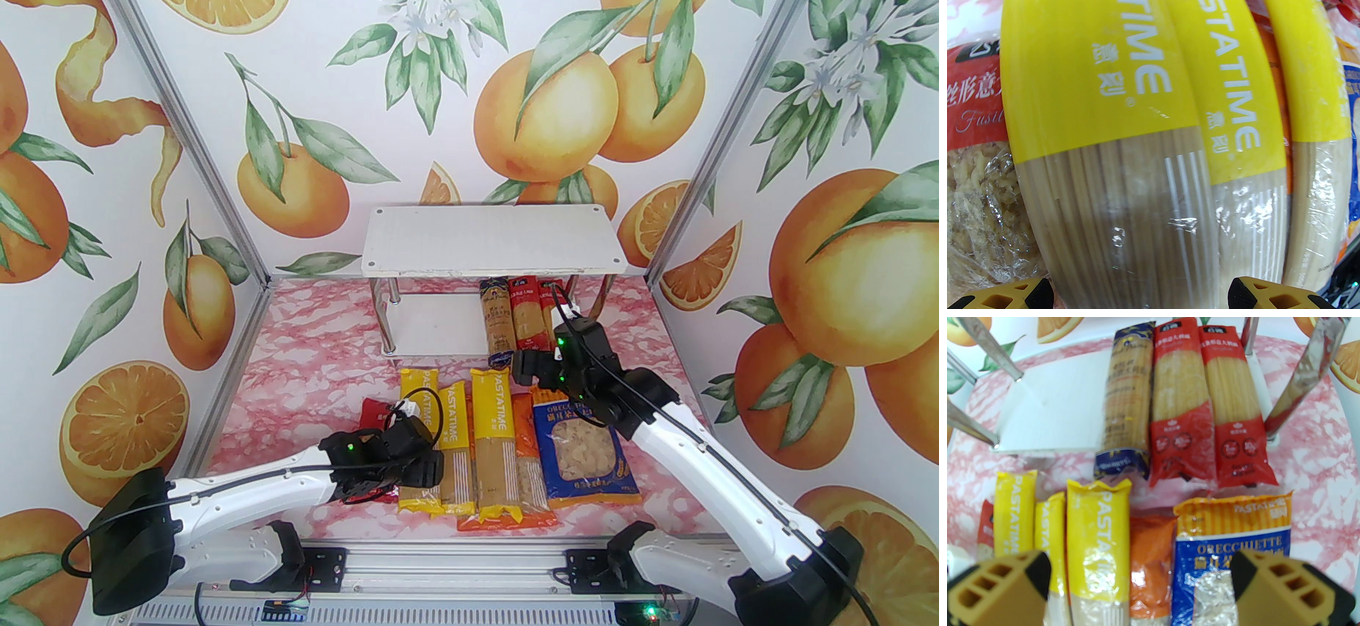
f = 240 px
Question: Which way is the red fusilli bag @ (x=963, y=155), left or right of the gripper jaws?
Answer: Looks like left.

Question: please estimate depth for the red fusilli bag @ (x=963, y=155)
I need it in centimeters.
Answer: 8.0 cm or so.

Question: What vertical offset, in the gripper frame, lies between the red fusilli bag @ (x=963, y=155) and the gripper's approach axis? I need it in centimeters.
Answer: It's 5.5 cm up.

